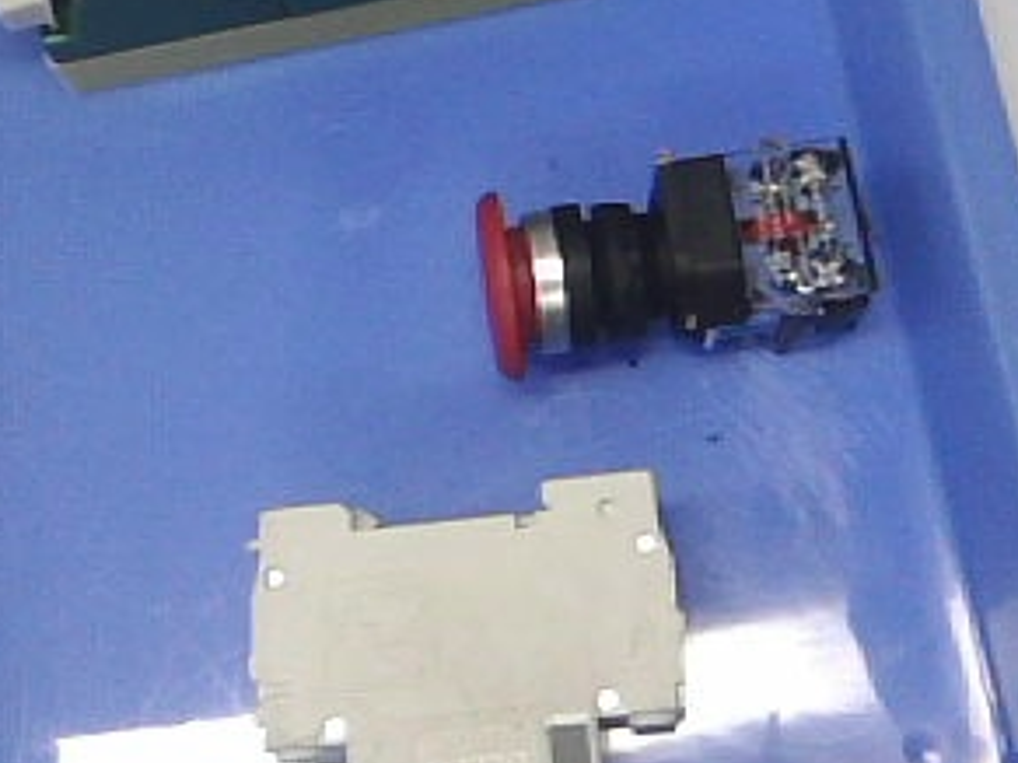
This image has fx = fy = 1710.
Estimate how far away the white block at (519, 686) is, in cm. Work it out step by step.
True size ≈ 7.5 cm
Edge pixels: (256, 715), (683, 669)
Size in the image = √((683 − 256)² + (715 − 669)²) = 429 px
Depth = focal length × true size / size in the image = 1710 × 7.5 / 429 = 29.9 cm
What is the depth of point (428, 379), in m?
0.356
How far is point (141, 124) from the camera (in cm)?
37.7
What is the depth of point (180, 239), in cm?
36.8
